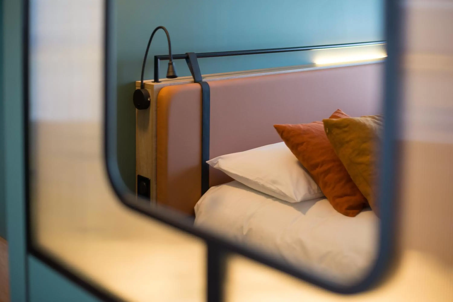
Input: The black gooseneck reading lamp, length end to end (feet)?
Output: 1.2
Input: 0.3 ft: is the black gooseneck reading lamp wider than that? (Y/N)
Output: Y
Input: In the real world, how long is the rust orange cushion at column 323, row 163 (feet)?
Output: 1.4
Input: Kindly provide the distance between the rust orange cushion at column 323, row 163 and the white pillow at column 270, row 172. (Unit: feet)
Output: 0.7
